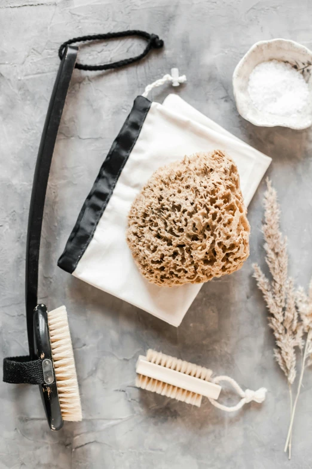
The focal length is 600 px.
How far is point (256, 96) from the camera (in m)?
0.702
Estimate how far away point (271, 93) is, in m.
0.700
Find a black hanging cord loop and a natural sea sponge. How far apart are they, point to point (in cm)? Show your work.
Black hanging cord loop: pixel (113, 35), depth ≈ 71.4 cm
Natural sea sponge: pixel (189, 221), depth ≈ 62.1 cm
Difference in the image plane ≈ 23.8 cm
Depth difference = 71.4 - 62.1 = 9.3 cm
Distance = sqrt(difference in the image plane^2 + depth difference^2) = sqrt(23.8^2 + 9.3^2) = 25.6 cm
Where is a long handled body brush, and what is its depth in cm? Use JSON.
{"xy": [39, 318], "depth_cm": 63.6}
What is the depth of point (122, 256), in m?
0.691
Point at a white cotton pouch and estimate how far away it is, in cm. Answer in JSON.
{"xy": [123, 186], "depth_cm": 69.4}
